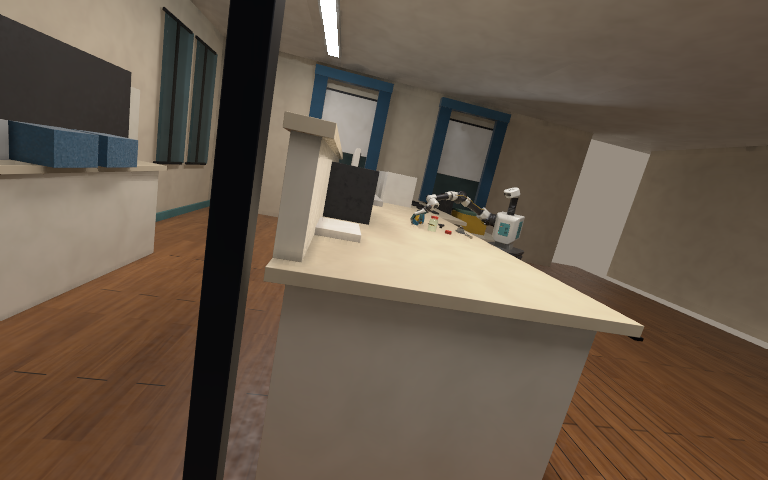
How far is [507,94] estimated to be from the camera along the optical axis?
5.782 metres

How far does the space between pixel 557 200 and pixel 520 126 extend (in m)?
1.945

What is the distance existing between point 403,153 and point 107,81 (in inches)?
188.42

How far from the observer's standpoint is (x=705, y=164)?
6.448 metres

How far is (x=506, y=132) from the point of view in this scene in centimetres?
693.5

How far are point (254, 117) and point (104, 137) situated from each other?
2.879 m

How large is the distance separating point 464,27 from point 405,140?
3038 mm

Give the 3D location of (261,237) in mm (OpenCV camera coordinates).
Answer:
(-1906, -39, 4964)

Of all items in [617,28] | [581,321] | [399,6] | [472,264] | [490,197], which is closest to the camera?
[581,321]

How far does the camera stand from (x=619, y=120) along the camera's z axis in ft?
19.351

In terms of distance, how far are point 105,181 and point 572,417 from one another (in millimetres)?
3935

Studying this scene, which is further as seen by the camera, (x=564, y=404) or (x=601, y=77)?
(x=601, y=77)

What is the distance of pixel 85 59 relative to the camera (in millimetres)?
2958

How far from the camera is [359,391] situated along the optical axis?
122.6cm

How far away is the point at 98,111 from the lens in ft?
10.551

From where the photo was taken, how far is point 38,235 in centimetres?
207.5

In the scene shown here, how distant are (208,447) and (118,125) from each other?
4.419 m

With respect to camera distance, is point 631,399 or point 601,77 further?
point 601,77

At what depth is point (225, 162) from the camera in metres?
0.322

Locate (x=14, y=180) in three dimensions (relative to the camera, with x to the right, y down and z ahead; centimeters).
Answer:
(-215.5, -34.7, 186.0)

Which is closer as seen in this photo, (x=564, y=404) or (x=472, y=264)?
(x=564, y=404)

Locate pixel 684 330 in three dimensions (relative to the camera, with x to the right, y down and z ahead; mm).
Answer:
(4534, 1366, 4813)

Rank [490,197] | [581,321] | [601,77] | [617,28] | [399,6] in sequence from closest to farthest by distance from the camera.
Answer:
[581,321] < [617,28] < [399,6] < [601,77] < [490,197]
